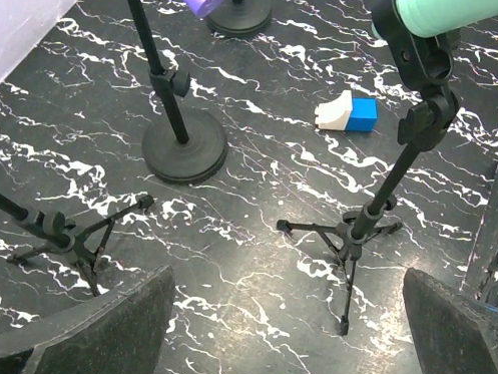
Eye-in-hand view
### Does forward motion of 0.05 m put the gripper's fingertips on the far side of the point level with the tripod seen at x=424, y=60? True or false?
false

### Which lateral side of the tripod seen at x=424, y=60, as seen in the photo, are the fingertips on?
left

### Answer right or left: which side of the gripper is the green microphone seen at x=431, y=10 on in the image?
right

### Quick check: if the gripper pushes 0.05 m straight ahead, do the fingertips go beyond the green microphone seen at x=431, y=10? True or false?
false

